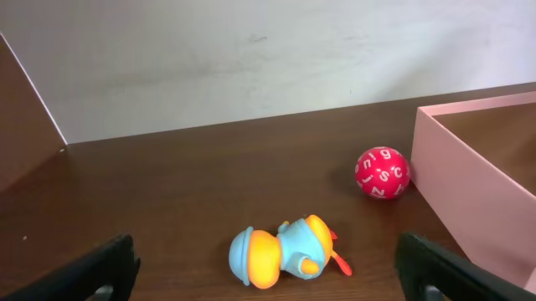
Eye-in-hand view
Question: I'd like to know the vertical offset, gripper frame, from my fingers' line to the duck toy.
Answer: Down by 12.0 cm

Question: Is the red numbered ball less than 40 cm from where the fingers end?
Answer: Yes

Question: need to line the fingers up with the duck toy, which way, left or right?
Answer: Right

Question: In gripper-forward terms, how far away is the duck toy from the tips?
Answer: Approx. 11.2 cm

